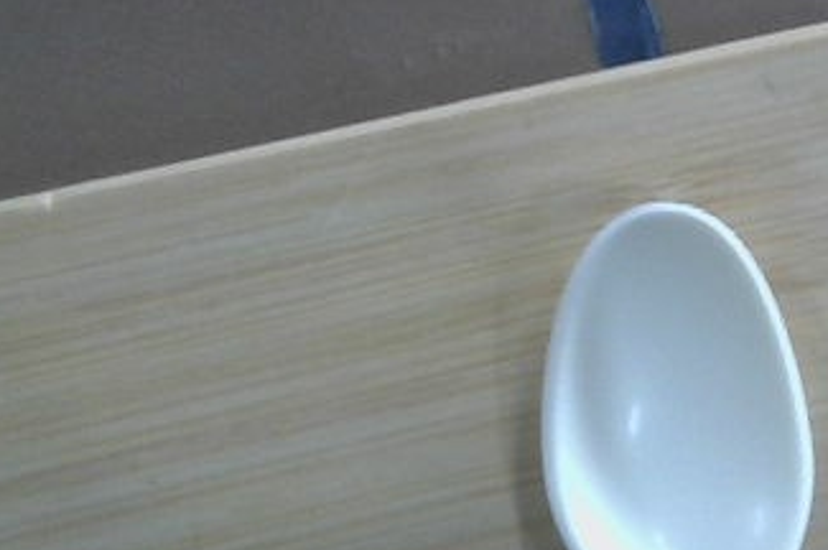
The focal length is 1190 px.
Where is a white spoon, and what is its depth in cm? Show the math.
Location: (673, 408)
Edge pixels: (546, 485), (811, 485)
Size in pixels = 811 − 546 = 265 px
Actual size ≈ 3.5 cm
Distance from the camera = focal length × actual size / size in pixels = 1190 × 3.5 / 265 = 15.7 cm
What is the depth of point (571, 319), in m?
0.159
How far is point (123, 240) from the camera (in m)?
0.165
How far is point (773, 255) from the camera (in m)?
0.170
